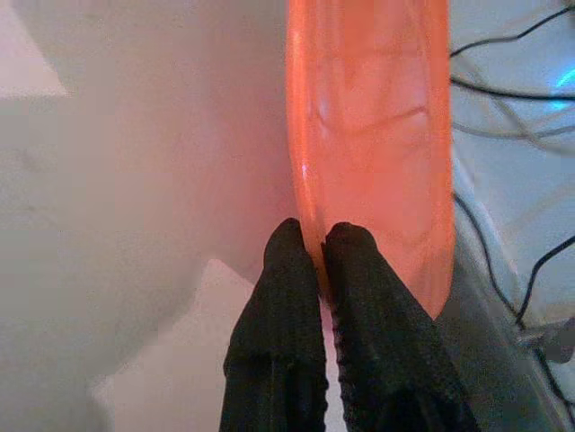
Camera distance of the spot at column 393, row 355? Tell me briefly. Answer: 60 millimeters.
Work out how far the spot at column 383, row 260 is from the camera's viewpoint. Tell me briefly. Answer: 78 millimeters.
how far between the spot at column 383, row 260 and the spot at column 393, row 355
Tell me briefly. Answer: Around 23 millimeters, point to point.
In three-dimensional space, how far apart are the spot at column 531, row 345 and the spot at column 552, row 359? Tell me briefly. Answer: Best guess: 27 millimeters.
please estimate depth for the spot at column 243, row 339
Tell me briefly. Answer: It's roughly 64 millimeters from the lens.
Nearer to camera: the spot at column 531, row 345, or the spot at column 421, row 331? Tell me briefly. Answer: I'd say the spot at column 421, row 331.
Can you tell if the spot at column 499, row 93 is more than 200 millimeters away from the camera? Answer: Yes
